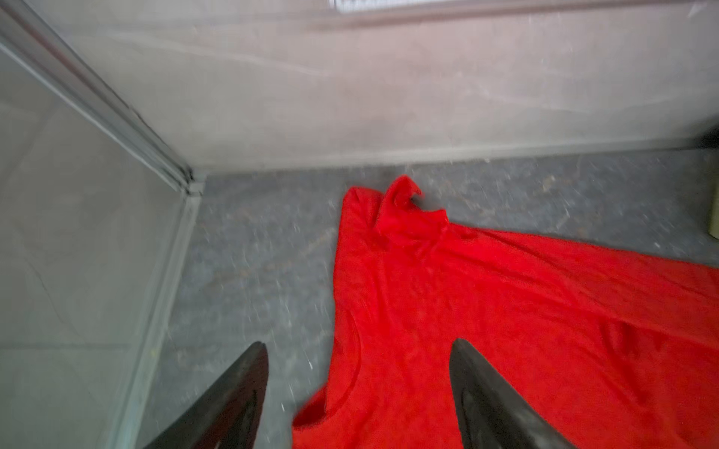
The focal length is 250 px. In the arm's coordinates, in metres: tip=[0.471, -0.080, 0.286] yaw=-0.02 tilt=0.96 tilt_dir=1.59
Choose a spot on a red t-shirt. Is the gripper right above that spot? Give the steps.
Red t-shirt: pixel (592, 323)
Where the gripper would land: (366, 363)
Offset right in the image ≈ 0.307 m
Offset up in the image ≈ 0.042 m
Image right, in the arm's axes = (cos(yaw), sin(yaw)) = (cos(-0.02), sin(-0.02)) = (1.000, -0.020)
Image up, in the arm's axes = (-sin(yaw), cos(yaw)) = (0.020, 1.000)
Move = offset right × image right + offset up × image up = 0.307 × (1.000, -0.020) + 0.042 × (0.020, 1.000) = (0.308, 0.036) m
Target = tip + move = (0.471, -0.080) + (0.308, 0.036) = (0.779, -0.044) m
Distance to move = √(0.308² + 0.036²) = 0.310 m
Lined up (within 0.02 m)? 0.310 ≥ 0.02, so no
